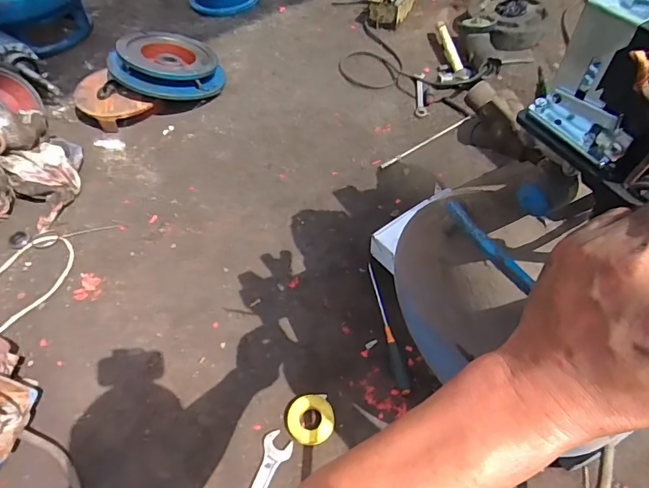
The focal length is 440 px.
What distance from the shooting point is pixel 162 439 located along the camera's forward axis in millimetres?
694

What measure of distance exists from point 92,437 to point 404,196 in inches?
30.01

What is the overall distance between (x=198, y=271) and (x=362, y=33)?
3.645 feet

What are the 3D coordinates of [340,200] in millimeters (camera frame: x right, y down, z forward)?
(37, -101, 1005)

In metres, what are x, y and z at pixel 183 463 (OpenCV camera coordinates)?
(-0.217, 0.338, 0.670)

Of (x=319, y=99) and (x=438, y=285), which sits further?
(x=319, y=99)

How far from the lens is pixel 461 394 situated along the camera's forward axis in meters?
0.235

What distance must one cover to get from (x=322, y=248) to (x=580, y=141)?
676 millimetres

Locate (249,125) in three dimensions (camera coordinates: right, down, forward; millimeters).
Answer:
(-202, -319, 1170)

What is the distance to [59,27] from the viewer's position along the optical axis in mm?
1537

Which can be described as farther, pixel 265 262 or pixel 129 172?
pixel 129 172

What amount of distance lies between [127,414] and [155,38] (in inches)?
40.64

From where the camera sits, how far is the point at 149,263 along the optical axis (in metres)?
0.900

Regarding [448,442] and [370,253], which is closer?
[448,442]

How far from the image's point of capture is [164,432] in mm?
703

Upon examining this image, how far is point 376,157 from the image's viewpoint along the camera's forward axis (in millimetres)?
1094

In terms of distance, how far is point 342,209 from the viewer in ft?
3.238

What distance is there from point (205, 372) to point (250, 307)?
0.466 ft

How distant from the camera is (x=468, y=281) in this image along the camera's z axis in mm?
405

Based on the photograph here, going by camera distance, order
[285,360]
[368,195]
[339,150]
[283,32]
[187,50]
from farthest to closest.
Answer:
[283,32] → [187,50] → [339,150] → [368,195] → [285,360]

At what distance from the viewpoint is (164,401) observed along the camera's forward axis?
2.404ft

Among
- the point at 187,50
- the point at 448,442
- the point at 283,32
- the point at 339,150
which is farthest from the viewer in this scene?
the point at 283,32
